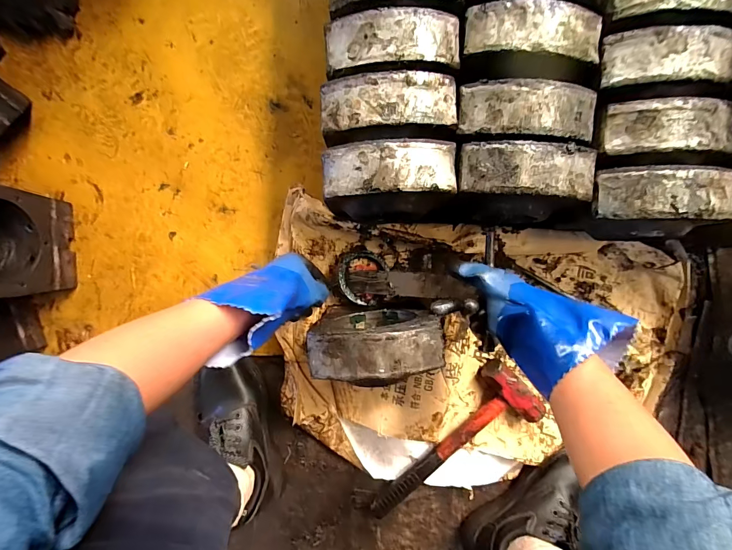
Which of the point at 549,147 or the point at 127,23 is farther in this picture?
the point at 127,23

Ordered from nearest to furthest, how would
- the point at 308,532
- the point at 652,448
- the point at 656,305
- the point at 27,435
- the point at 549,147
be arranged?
the point at 27,435 → the point at 652,448 → the point at 549,147 → the point at 656,305 → the point at 308,532

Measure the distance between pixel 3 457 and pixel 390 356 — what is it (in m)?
0.31

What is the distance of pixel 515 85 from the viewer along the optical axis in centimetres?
39.6

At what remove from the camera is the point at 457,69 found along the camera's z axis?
0.42 meters

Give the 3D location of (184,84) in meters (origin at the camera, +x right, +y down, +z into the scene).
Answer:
(-0.301, -0.317, 0.582)

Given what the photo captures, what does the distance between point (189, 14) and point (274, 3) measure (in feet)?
0.46

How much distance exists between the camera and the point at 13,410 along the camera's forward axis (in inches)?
6.95

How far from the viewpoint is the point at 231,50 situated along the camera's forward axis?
57.3cm

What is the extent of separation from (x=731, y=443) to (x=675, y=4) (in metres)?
0.67

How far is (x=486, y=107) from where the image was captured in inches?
15.99

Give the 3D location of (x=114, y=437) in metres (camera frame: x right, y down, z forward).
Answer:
(-0.148, 0.096, 0.207)

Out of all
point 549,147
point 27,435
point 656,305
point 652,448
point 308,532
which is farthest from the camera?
point 308,532

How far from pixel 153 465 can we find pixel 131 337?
20.4 cm

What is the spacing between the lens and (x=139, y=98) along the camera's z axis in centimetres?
58.3

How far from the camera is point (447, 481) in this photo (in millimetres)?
593

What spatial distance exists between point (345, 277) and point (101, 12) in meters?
0.58

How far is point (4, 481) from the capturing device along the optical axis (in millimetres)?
165

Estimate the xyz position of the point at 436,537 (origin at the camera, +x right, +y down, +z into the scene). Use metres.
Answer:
(0.123, 0.454, 0.606)

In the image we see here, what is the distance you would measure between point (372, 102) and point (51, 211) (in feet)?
1.81

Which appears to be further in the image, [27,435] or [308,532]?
[308,532]

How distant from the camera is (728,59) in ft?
1.31

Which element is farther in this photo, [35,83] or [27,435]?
[35,83]
